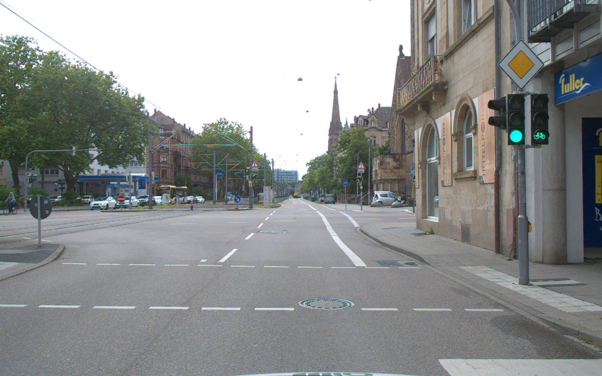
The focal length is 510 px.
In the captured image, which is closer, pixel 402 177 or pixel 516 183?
pixel 516 183

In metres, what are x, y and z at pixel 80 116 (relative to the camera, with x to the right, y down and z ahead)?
(-28.73, -8.30, 64.56)

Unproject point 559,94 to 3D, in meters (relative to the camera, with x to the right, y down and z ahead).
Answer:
(5.24, -1.79, 10.47)

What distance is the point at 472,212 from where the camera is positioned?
554 inches

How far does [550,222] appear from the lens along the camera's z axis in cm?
1065

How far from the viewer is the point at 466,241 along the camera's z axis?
47.6ft

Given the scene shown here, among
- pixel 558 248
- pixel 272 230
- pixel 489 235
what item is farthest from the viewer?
pixel 272 230

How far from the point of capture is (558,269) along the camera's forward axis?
9866 millimetres

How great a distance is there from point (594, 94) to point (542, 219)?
278cm

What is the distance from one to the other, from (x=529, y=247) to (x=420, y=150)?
29.4 ft

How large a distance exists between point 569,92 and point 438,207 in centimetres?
807

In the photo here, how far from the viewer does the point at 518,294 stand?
7683 mm

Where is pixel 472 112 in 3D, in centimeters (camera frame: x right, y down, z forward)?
(458, -192, 1392)

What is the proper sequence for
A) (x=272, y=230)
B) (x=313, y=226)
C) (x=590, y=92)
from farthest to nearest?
(x=313, y=226)
(x=272, y=230)
(x=590, y=92)

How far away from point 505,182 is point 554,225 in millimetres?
1590

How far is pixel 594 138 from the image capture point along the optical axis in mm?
10837

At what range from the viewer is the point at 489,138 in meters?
12.7

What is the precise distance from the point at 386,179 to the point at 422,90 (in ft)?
176

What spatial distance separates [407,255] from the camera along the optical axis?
1287 centimetres

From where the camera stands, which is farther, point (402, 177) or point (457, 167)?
point (402, 177)

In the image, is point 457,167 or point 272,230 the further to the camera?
point 272,230

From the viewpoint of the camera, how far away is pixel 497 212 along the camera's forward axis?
1227cm

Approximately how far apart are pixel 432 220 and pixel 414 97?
4.31 meters
